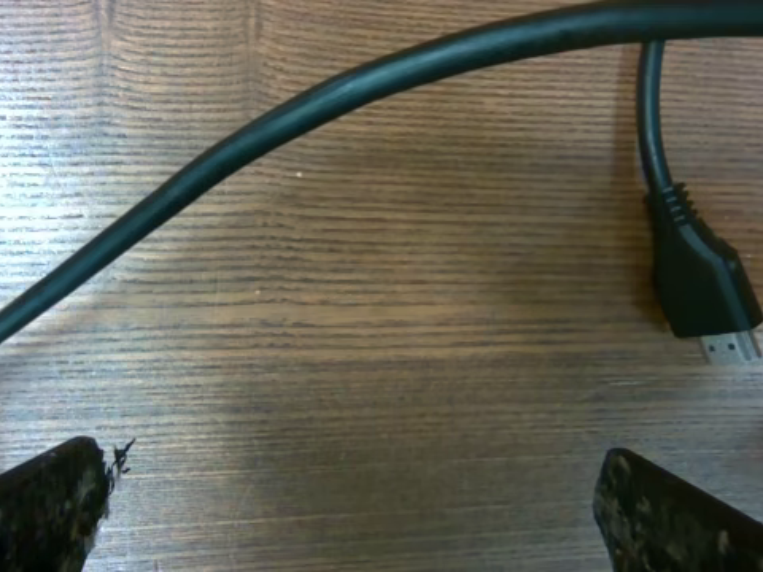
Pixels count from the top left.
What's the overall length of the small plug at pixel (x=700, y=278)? 2.1 inches
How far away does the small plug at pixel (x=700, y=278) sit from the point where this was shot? 5.4 inches
